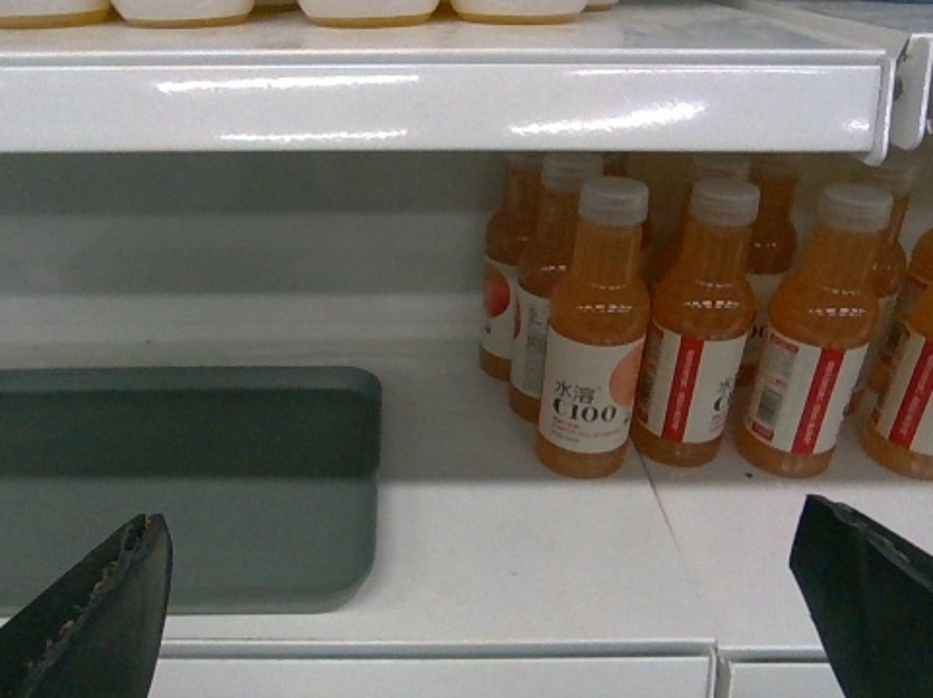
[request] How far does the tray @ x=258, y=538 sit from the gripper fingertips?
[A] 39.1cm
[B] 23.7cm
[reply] [A] 39.1cm
